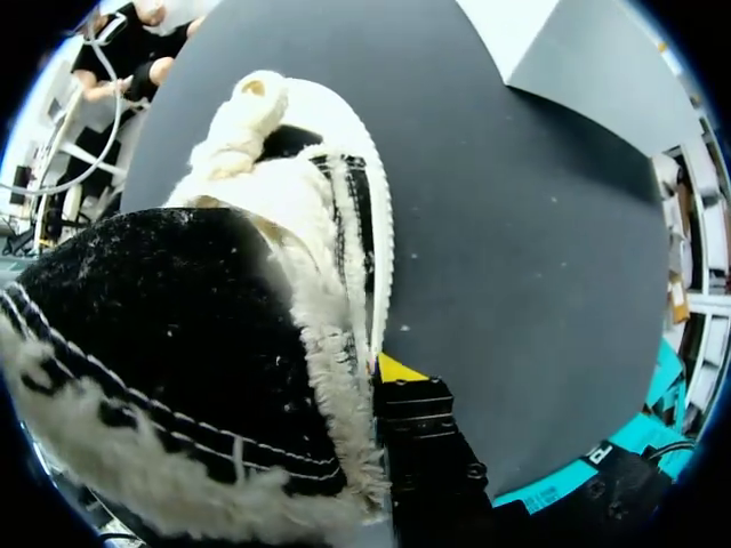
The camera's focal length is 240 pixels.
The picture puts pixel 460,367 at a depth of 5.1 in.
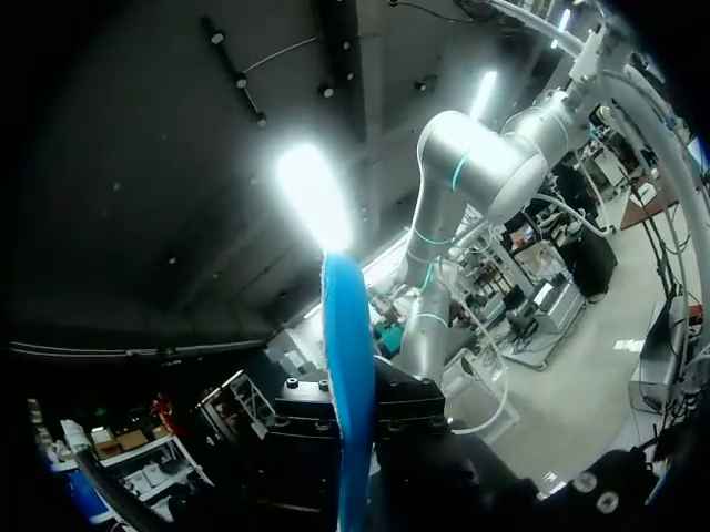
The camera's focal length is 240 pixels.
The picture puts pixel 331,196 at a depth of 104.6 in.
